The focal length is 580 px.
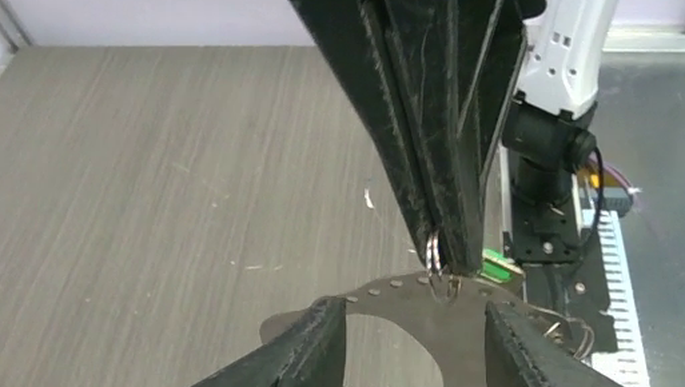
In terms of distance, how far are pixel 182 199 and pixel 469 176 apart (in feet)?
1.965

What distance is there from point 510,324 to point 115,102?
2.690ft

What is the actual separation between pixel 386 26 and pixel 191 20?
0.829 m

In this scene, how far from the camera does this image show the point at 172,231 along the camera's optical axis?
0.683m

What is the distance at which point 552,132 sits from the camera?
0.516 meters

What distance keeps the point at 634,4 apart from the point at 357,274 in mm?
553

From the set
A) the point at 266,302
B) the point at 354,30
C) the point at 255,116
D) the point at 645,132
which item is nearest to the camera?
the point at 354,30

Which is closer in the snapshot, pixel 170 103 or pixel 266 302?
pixel 266 302

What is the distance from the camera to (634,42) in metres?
0.780

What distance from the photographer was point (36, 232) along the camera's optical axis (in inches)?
27.96

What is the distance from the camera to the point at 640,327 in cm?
51.8

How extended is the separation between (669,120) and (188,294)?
1.988 feet

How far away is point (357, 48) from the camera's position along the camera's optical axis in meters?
0.139

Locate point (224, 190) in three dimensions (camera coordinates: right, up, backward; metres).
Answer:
(-0.136, 0.003, -0.713)

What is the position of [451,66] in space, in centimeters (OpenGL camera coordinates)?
(2.6, 2.9, -13.4)

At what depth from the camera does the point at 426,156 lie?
143 millimetres

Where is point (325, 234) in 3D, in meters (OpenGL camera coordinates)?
(-0.017, -0.046, -0.648)

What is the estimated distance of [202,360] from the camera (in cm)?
57.1

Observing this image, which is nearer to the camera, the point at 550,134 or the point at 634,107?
the point at 550,134

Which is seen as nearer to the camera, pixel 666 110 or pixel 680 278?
pixel 680 278

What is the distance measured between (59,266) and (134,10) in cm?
41.8

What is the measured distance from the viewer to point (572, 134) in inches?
20.12

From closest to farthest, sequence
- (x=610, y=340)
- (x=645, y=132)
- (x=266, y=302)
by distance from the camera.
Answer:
(x=610, y=340), (x=266, y=302), (x=645, y=132)
